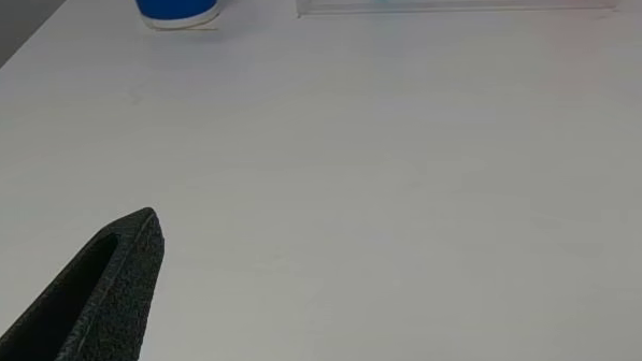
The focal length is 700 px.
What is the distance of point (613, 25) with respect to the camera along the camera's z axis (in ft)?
1.623

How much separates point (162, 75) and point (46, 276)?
194 millimetres

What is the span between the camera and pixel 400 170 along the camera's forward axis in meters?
0.371

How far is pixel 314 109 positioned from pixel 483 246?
0.520 feet

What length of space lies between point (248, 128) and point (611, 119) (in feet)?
0.696

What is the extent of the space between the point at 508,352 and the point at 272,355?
0.309 feet

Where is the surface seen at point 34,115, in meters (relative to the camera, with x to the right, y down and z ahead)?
(-0.178, -0.039, 0.458)

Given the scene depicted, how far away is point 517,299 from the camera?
0.943 ft

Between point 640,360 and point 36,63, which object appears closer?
point 640,360

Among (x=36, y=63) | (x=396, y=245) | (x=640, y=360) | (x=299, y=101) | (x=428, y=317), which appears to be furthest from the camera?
(x=36, y=63)

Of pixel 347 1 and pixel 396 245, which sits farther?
pixel 347 1

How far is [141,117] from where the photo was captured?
0.444 metres

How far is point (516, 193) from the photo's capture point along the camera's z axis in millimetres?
346

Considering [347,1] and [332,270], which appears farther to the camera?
[347,1]

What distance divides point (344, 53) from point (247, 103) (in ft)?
0.283

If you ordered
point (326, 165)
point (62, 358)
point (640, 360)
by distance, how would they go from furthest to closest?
point (326, 165), point (640, 360), point (62, 358)

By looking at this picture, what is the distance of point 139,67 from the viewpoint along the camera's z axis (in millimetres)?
501

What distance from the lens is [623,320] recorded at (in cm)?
27.1

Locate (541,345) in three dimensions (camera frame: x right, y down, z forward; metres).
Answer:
(0.088, 0.066, 0.265)

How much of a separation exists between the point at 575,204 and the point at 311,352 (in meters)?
0.154

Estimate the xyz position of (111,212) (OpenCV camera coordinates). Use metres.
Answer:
(-0.106, 0.017, 0.366)

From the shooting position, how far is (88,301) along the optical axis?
0.322ft

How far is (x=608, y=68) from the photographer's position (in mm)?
442
